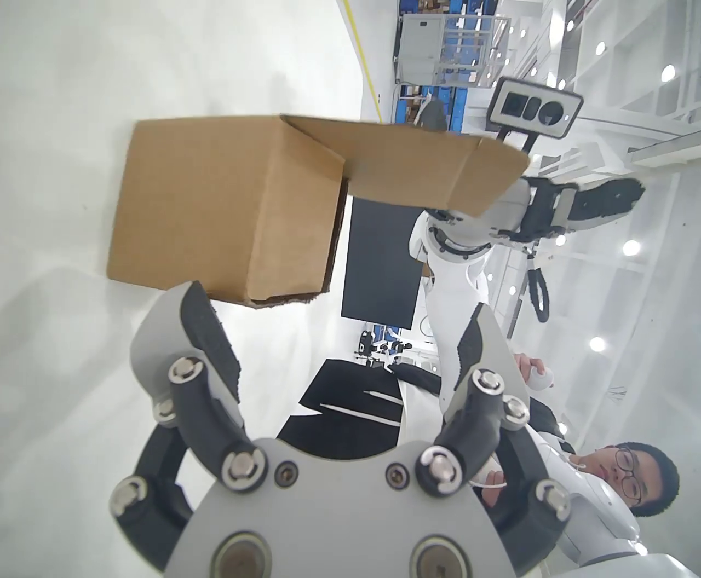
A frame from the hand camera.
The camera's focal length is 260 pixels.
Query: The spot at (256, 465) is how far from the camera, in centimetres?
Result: It's roughly 5.5 cm from the lens.
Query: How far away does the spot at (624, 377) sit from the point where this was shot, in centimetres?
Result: Roughly 423.8 cm.
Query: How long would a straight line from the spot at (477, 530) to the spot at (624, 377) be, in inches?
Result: I'd say 262.2 in.
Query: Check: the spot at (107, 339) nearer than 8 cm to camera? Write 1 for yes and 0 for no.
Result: 0
